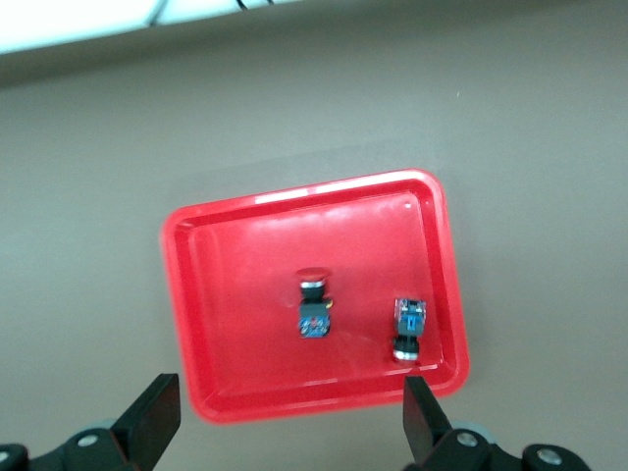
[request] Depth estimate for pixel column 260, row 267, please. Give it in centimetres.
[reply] about 47.0 cm
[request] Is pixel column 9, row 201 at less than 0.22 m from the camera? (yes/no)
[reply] no
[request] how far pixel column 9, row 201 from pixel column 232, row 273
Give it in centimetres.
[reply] about 30.9 cm
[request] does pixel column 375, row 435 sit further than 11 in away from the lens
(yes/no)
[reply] yes
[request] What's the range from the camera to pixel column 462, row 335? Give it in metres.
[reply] about 0.435 m
